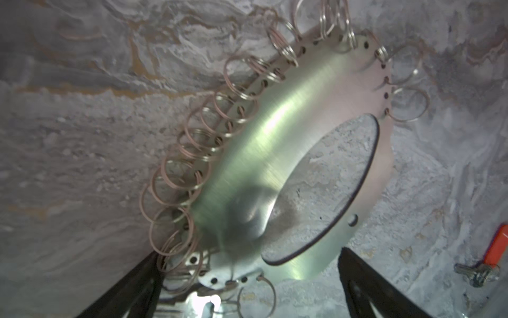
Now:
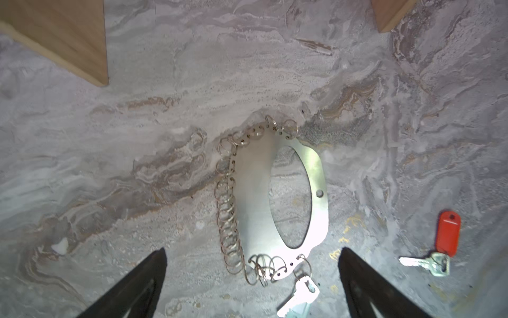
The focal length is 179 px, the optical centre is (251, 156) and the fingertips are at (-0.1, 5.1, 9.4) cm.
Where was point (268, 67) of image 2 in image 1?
out of view
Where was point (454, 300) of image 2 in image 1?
[473, 310]
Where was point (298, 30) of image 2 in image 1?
out of view
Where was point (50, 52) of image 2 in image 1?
out of view
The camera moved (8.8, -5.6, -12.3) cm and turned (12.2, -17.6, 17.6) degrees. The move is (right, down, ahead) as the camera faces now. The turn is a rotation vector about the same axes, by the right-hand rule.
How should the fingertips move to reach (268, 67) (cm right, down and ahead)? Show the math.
In image 1: out of view, so can't triangulate
Estimated depth ≈ 23.7 cm
Right of the camera ≈ 2.2 cm
Down from the camera ≈ -11.0 cm
From the fingertips = (right, down, depth) − fingertips = (2.2, -11.0, 23.7) − (-0.1, 5.1, 9.4) = (2.3, -16.1, 14.3) cm
Between the fingers? no
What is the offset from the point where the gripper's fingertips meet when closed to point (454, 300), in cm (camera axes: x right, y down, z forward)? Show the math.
In image 1: (473, 310)
Lens distortion: small
Without the rotation = (473, 310) rotated by (-12.2, 17.6, -17.6) degrees = (1024, 411)
Disparity in x = 1024 − 454 = 570 px
Pixels from centre = 1024 − 251 = 773 px
Depth = (focal length × move right − pixels from centre × move ahead) ÷ disparity = (179 × 8.8 − 773 × (-12.3)) ÷ 570 = (1575.2 − (-9507.9)) ÷ 570 = 11083.1 ÷ 570 = 19.4 cm
Right of the camera ≈ 22.2 cm
Down from the camera ≈ 14.7 cm
From the fingertips = (right, down, depth) − fingertips = (22.2, 14.7, 19.4) − (-0.1, 5.1, 9.4) = (22.3, 9.6, 10.0) cm
Between the fingers? no
